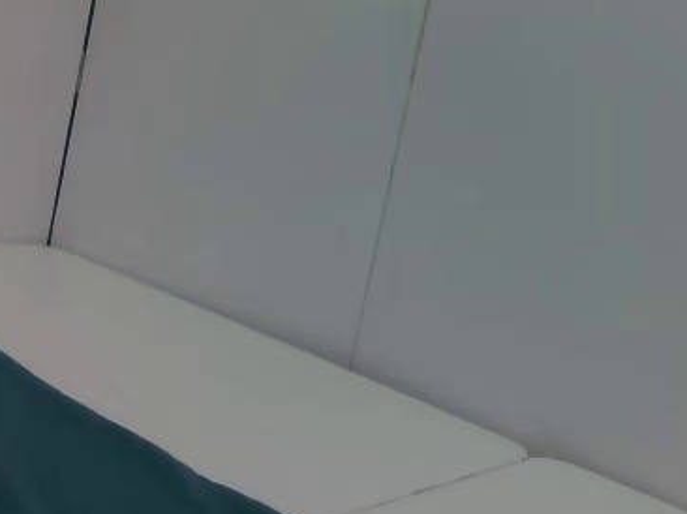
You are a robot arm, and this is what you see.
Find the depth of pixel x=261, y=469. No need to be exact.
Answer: 0.70m
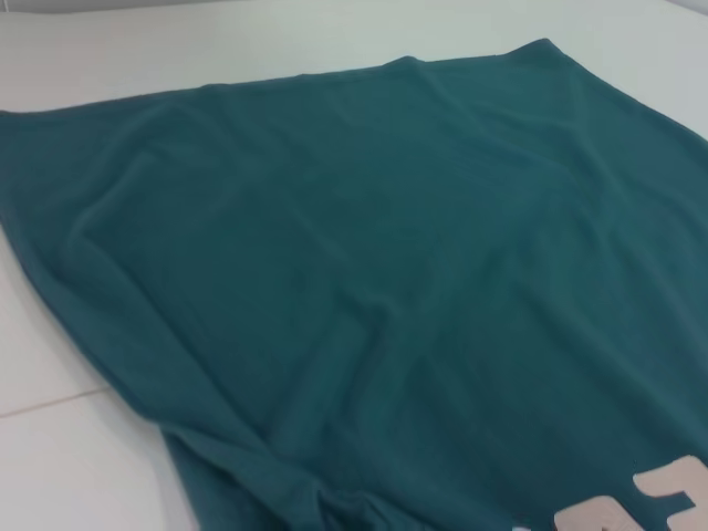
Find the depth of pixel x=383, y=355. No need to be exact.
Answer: 0.32m
